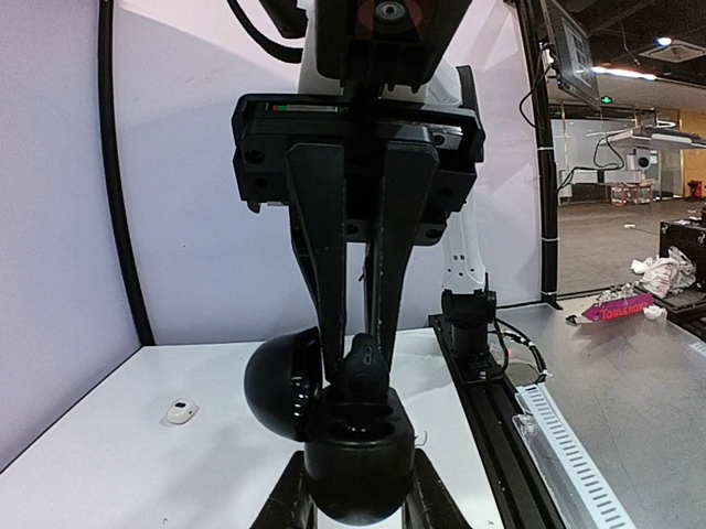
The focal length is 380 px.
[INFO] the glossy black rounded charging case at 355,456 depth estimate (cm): 7
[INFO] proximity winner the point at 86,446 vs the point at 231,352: point at 86,446
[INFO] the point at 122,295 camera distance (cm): 85
